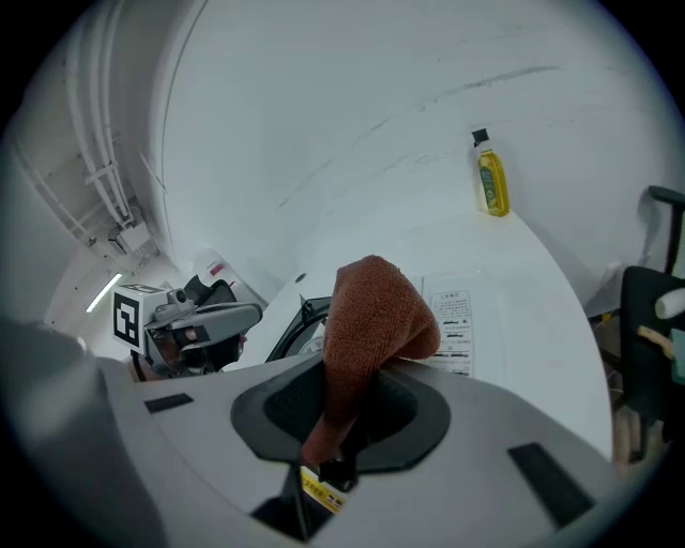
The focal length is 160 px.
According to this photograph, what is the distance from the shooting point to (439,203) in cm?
40.5

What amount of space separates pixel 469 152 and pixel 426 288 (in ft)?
1.30

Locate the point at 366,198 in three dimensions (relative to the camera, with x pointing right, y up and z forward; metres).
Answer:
(0.073, 0.239, 0.486)

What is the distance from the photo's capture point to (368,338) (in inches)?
3.22

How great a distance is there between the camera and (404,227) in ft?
1.65

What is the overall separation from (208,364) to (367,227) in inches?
21.95

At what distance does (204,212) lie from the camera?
3.067 feet

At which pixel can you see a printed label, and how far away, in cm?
(455, 320), 12.7 cm

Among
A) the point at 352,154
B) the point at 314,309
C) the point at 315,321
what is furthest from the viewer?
the point at 352,154

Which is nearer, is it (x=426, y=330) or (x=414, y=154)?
(x=426, y=330)

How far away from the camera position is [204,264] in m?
1.20

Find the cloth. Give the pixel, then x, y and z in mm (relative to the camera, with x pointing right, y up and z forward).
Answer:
(368, 320), at (14, -26, 86)

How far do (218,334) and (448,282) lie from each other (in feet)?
0.87

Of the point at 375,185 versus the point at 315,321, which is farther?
the point at 375,185

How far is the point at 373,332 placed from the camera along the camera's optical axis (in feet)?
0.27

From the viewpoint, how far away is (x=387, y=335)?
3.24 inches

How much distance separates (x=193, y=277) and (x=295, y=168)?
38.59 inches

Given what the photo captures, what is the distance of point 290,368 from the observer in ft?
0.25

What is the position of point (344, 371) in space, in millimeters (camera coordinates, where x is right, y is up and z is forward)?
(0, -53, 79)
